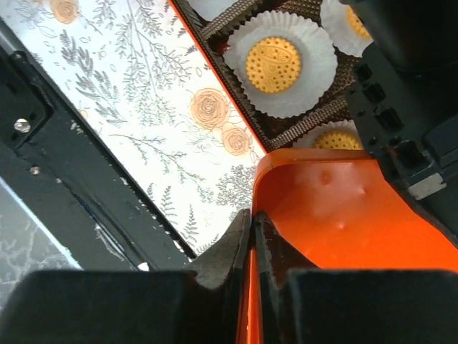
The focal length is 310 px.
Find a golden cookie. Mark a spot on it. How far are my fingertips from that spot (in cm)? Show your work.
Where the fingertips would meet: pixel (253, 213), depth ~ 14.9 cm
Golden cookie: pixel (273, 57), depth ~ 26.6 cm
Ahead = object depth - fingertip depth = 26.6 - 14.9 = 11.7 cm
Right of the fingertips ~ 1.7 cm
Down from the fingertips ~ -12.0 cm
Straight-line distance = sqrt(ahead**2 + right**2 + down**2) = sqrt(11.7**2 + 1.7**2 + (-12.0)**2) = 16.8 cm
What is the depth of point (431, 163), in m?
0.092
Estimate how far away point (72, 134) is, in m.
0.331
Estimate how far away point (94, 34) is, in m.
0.304
